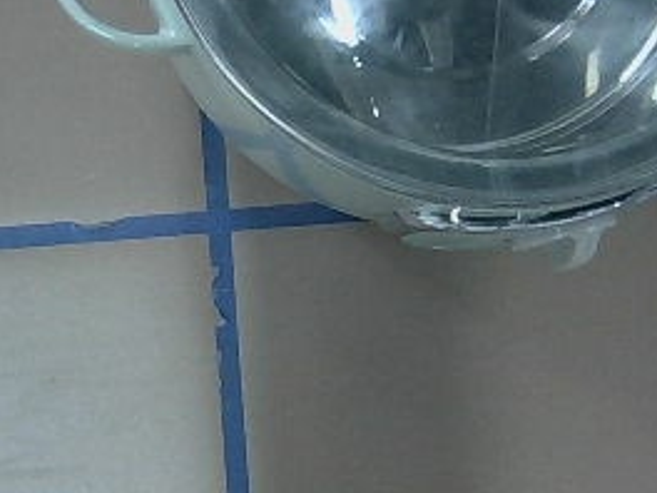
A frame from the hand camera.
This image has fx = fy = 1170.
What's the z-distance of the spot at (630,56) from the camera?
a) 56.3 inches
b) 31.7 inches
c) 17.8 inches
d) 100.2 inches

c

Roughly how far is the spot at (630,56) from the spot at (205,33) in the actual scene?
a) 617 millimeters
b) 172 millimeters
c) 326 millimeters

b

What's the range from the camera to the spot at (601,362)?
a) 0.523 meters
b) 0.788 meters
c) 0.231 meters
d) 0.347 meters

a

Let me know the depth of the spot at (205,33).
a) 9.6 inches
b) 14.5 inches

b

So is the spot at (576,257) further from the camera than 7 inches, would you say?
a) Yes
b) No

a

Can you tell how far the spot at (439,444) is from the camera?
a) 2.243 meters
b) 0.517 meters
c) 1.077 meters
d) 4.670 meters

b

